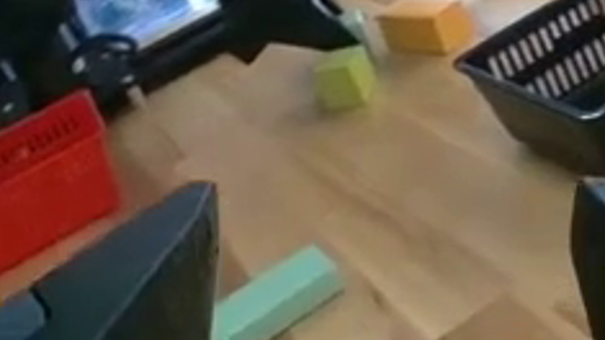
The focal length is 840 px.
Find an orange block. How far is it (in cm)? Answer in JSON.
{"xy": [428, 27], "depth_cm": 59.4}
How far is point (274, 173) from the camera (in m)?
0.529
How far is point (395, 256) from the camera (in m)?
0.407
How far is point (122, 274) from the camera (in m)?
0.077
